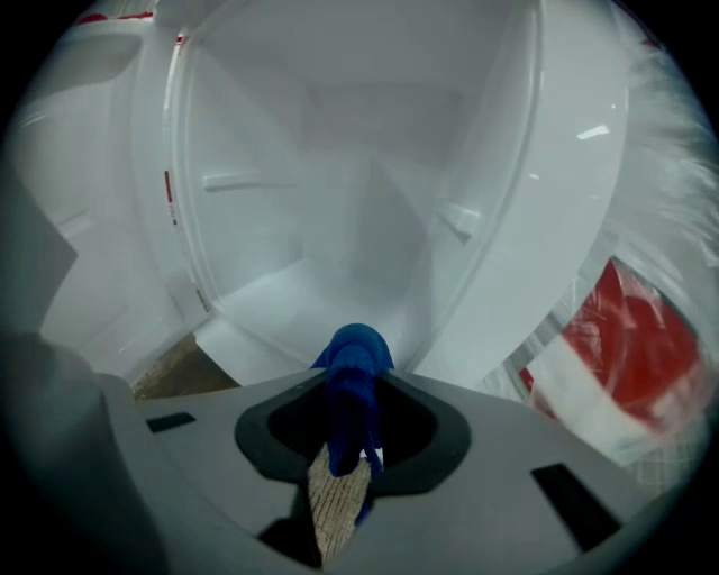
Q: What distance is there between pixel column 436, row 410 and the open cabinet located at column 336, row 190?
A: Roughly 24.3 cm.
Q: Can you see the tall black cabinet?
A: No.
Q: For this image, is the camera closer to the blue cloth or not, when compared with pixel column 221, row 155?
A: Yes.
Q: Distance of pixel column 226, row 365 from the lens?
A: Roughly 16.1 cm.
Q: Let me check the distance from pixel column 352, row 167 to pixel column 240, row 359.
A: Roughly 27.0 cm.
